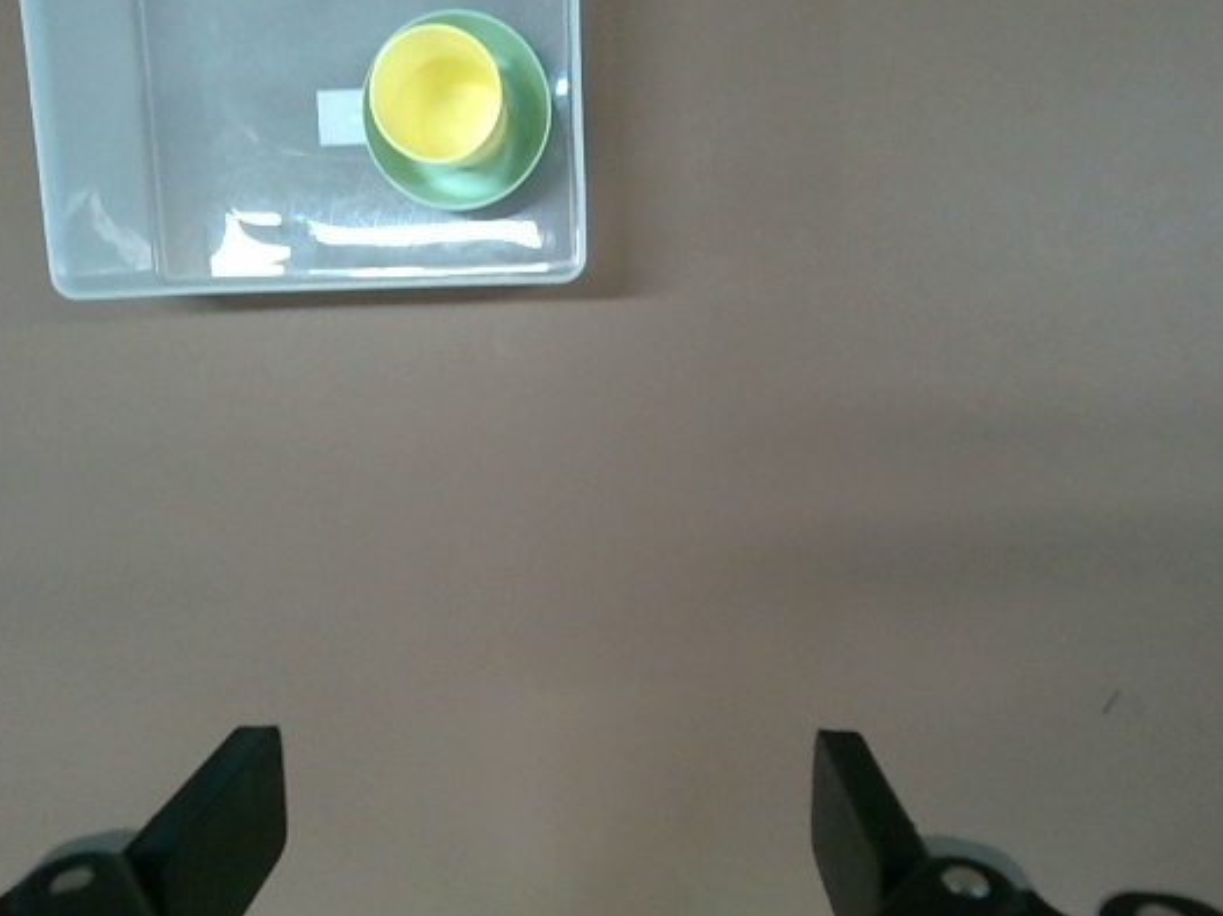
Operator: check: width of the cup at column 435, row 80 < 3.7 centimetres? Return a boolean.
Robot: False
Operator: Ranking the cup at column 435, row 80 and the small white label at column 342, row 119 by distance from the camera, which comes out farther? Tell me briefly.
Robot: It's the small white label.
